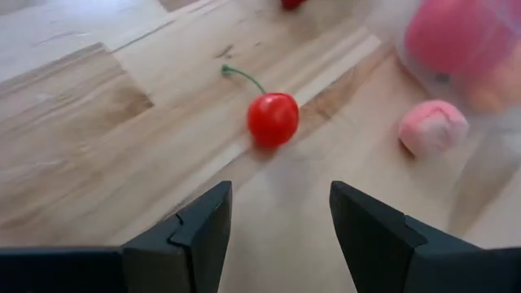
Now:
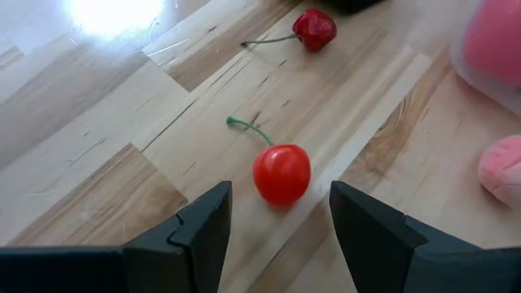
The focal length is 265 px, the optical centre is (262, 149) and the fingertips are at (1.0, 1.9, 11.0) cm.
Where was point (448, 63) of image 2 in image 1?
[393, 47]
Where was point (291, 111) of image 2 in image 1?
[260, 51]
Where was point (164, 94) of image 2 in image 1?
[143, 6]
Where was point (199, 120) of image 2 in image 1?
[176, 39]
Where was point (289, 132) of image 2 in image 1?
[256, 68]
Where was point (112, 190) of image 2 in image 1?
[75, 81]
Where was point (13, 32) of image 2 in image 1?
out of view
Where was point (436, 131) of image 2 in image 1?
[375, 95]
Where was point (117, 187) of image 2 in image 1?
[81, 79]
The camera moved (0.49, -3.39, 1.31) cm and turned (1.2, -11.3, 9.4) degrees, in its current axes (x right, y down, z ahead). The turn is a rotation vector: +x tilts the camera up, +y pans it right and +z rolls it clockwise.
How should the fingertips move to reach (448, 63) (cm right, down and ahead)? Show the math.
Match in image 1: (393, 47)
Lens distortion: small
Corrected for the turn = (393, 47) rotated by (-1.2, 11.3, -9.4) degrees = (443, 15)
Shift in y = 15 − 63 = -48 px
Pixels from centre = 15 − 149 = -134 px
Depth = (focal length × move down − pixels from centre × move ahead) ÷ shift = (265 × (-3.39) − (-134) × 1.31) ÷ (-48) = (-898.35 − (-175.54)) ÷ (-48) = -722.81 ÷ (-48) = 15.1 cm
Right of the camera ≈ 10.8 cm
Down from the camera ≈ -4.9 cm
From the fingertips = (right, down, depth) − fingertips = (10.8, -4.9, 15.1) − (1.0, 1.9, 11.0) = (9.8, -6.8, 4.1) cm
Between the fingers? no
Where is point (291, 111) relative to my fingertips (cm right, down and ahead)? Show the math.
Match in image 1: (260, 51)
Lens distortion: small
Corrected for the turn = (260, 51) rotated by (-1.2, 11.3, -9.4) degrees = (297, 53)
Shift in y = 53 − 111 = -58 px
Pixels from centre = 53 − 149 = -96 px
Depth = (focal length × move down − pixels from centre × move ahead) ÷ shift = (265 × (-3.39) − (-96) × 1.31) ÷ (-58) = (-898.35 − (-125.76)) ÷ (-58) = -772.59 ÷ (-58) = 13.3 cm
Right of the camera = (x − centre x) × depth ÷ focal length = (291 − 262) × 13.3 ÷ 265 = 1.5 cm
Down from the camera = (y − centre y) × depth ÷ focal length = (111 − 149) × 13.3 ÷ 265 = -1.9 cm
From the fingertips = (right, down, depth) − fingertips = (1.5, -1.9, 13.3) − (1.0, 1.9, 11.0) = (0.5, -3.8, 2.3) cm
Between the fingers? no
